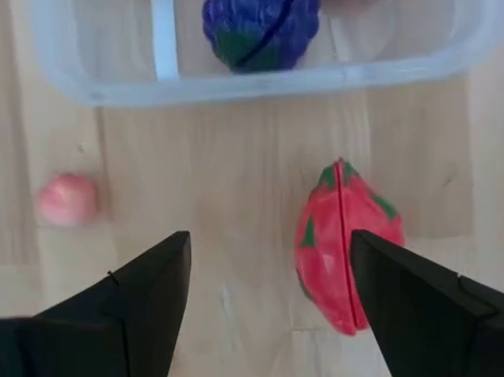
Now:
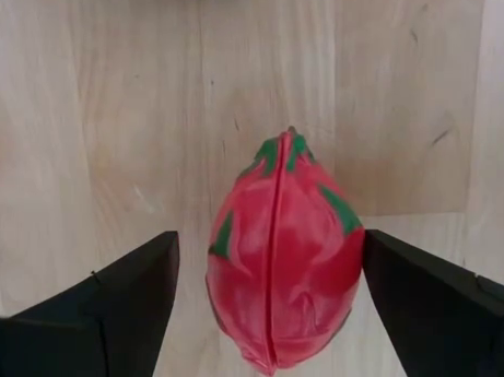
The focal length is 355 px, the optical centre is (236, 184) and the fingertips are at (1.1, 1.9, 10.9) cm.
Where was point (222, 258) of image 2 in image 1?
[310, 248]
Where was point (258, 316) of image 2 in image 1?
[341, 289]
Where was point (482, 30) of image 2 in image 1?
[468, 108]
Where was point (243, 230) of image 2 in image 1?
[322, 227]
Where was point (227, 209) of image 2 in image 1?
[308, 214]
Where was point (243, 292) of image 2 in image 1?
[327, 272]
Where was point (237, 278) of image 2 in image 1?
[322, 261]
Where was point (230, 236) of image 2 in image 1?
[314, 232]
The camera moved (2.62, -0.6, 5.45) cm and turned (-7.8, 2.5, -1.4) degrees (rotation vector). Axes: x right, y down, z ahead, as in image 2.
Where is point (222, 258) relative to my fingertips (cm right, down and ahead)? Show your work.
Match in image 1: (310, 248)
Lens distortion: small
Corrected for the turn = (310, 248) rotated by (7.8, -2.5, 1.4) degrees = (292, 200)
Parallax in x = 292 - 222 = 70 px
Pixels from centre = 292 - 236 = 56 px
Depth = (focal length · move right - pixels from centre · move ahead) / parallax = (355 · 2.62 - 56 · 5.45) / 70 = (930.1 - 305.2) / 70 = 624.9 / 70 = 8.9 cm
Right of the camera = (x - centre x) · depth / focal length = (222 - 236) · 8.9 / 355 = -0.4 cm
Down from the camera = (y - centre y) · depth / focal length = (258 - 184) · 8.9 / 355 = 1.9 cm
Offset = (right, down, depth) - fingertips = (-0.4, 1.9, 8.9) - (1.1, 1.9, 10.9) = (-1.5, 0.0, -2.0) cm
Between the fingers? yes
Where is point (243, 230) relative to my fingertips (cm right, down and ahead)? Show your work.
Match in image 1: (322, 227)
Lens distortion: small
Corrected for the turn = (322, 227) rotated by (7.8, -2.5, 1.4) degrees = (305, 180)
Parallax in x = 305 - 243 = 62 px
Pixels from centre = 305 - 236 = 69 px
Depth = (focal length · move right - pixels from centre · move ahead) / parallax = (355 · 2.62 - 69 · 5.45) / 62 = (930.1 - 376.05) / 62 = 554.05 / 62 = 8.9 cm
Right of the camera = (x - centre x) · depth / focal length = (243 - 236) · 8.9 / 355 = 0.2 cm
Down from the camera = (y - centre y) · depth / focal length = (230 - 184) · 8.9 / 355 = 1.2 cm
Offset = (right, down, depth) - fingertips = (0.2, 1.2, 8.9) - (1.1, 1.9, 10.9) = (-0.9, -0.7, -2.0) cm
Between the fingers? maybe
